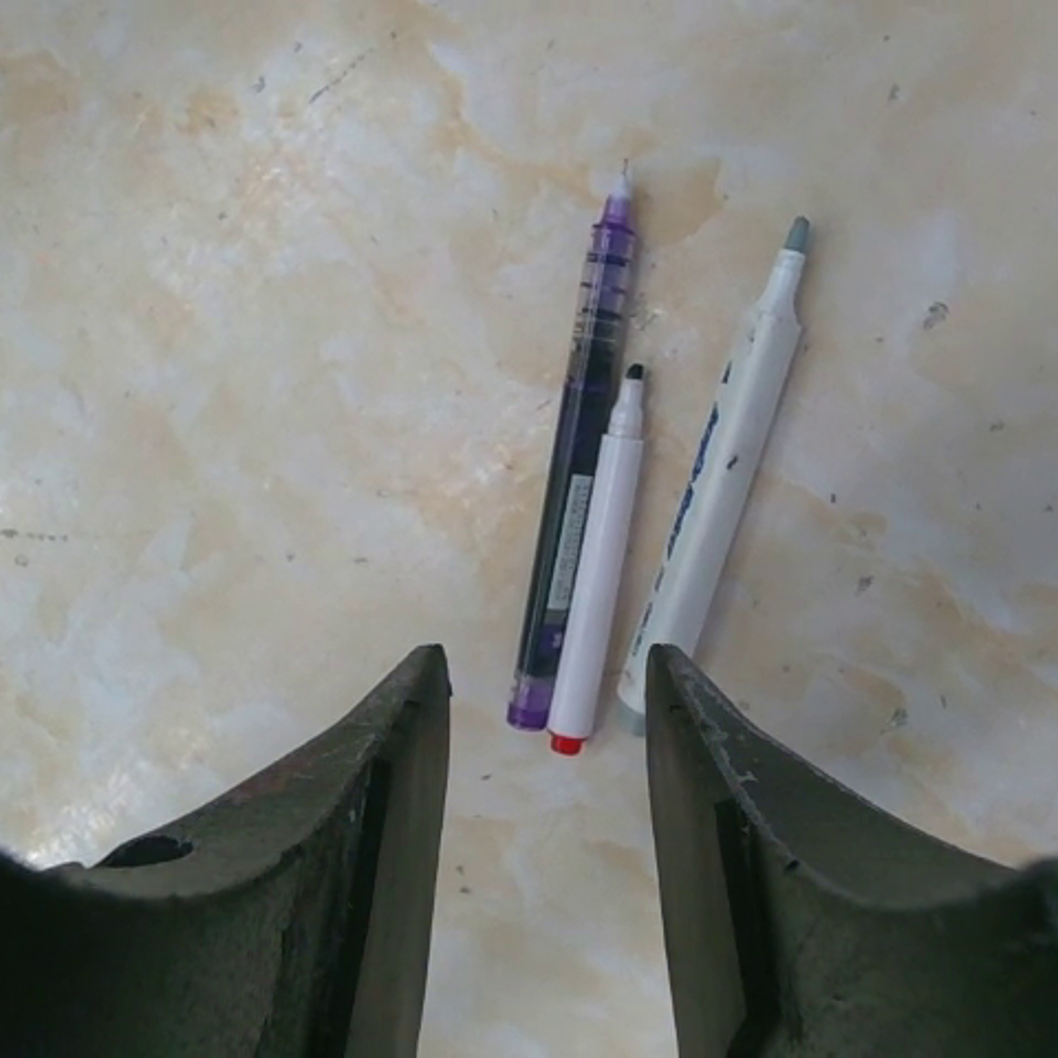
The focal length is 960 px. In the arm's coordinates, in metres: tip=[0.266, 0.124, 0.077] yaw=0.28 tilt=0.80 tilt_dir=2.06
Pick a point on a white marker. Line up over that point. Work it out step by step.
White marker: pixel (622, 450)
Spot straight below the gripper: (608, 607)
Error right in the picture ≈ 0.002 m
Error up in the picture ≈ 0.033 m
Picture right, in the arm's axes = (cos(yaw), sin(yaw)) = (cos(0.28), sin(0.28)) = (0.961, 0.276)
Picture up, in the arm's axes = (-sin(yaw), cos(yaw)) = (-0.276, 0.961)
Move = error right · picture right + error up · picture up = 0.002 · (0.961, 0.276) + 0.033 · (-0.276, 0.961) = (-0.007, 0.032) m
Goal = tip + move = (0.266, 0.124) + (-0.007, 0.032) = (0.259, 0.156) m
Distance to move = √((-0.007)² + 0.032²) = 0.033 m
Already lined up (within 0.02 m)? 0.033 ≥ 0.02, so no
